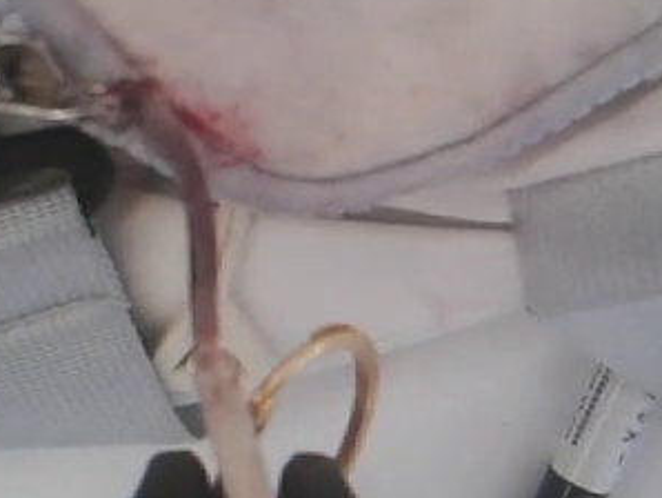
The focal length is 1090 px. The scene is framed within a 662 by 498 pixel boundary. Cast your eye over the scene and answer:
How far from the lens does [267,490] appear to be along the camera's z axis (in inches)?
4.14

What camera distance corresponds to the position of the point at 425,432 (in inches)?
10.40

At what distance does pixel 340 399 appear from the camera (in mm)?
259

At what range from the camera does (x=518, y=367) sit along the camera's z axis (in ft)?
0.860

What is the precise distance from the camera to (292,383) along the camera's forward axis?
0.843 ft

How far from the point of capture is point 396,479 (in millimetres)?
266

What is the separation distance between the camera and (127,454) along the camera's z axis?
260 millimetres
